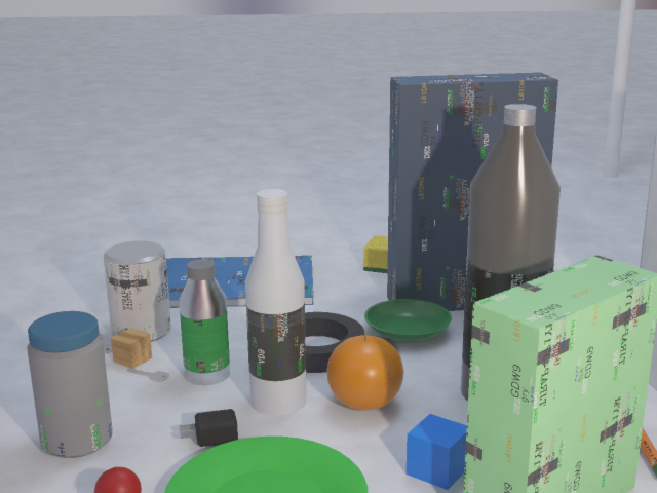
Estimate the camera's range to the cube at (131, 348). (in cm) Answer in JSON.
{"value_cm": 100.1}
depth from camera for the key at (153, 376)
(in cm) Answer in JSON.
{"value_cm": 98.5}
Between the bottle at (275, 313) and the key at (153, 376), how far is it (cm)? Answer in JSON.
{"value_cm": 20.1}
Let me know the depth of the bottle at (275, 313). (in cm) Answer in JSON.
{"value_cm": 87.0}
